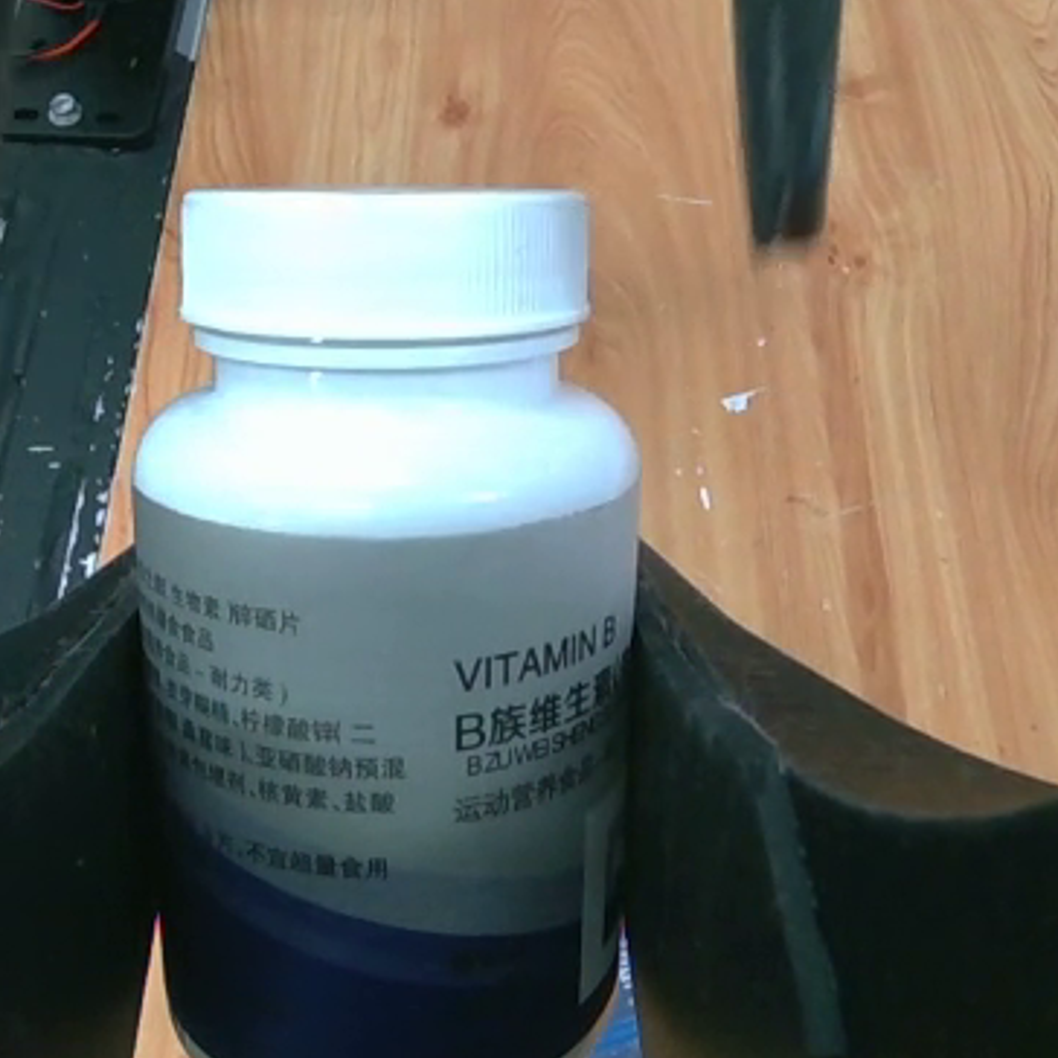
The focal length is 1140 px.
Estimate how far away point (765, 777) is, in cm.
7.1
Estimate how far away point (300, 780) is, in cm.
9.5
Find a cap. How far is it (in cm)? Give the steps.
Pixel: (361, 263)
Endpoints: (184, 265), (588, 265)
Apparent size = 588 − 184 = 404 px
Physical size ≈ 3.6 cm
Depth = focal length × physical size ÷ apparent size = 1140 × 3.6 ÷ 404 = 10.2 cm
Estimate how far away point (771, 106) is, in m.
0.088
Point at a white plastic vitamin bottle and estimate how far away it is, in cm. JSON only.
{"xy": [388, 515], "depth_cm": 9.1}
